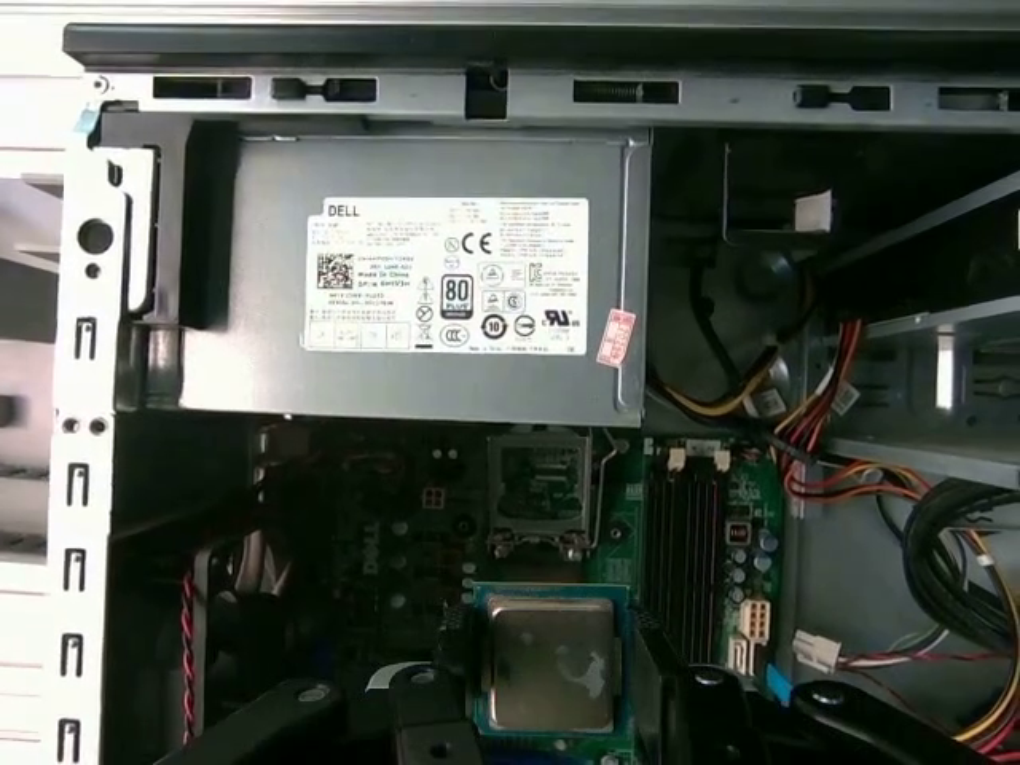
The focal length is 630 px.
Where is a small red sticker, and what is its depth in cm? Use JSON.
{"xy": [622, 322], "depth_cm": 17.0}
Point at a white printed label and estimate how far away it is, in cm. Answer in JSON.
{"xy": [408, 274], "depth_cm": 17.3}
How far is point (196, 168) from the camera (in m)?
0.17
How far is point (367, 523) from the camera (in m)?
0.31
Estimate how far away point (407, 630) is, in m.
0.31
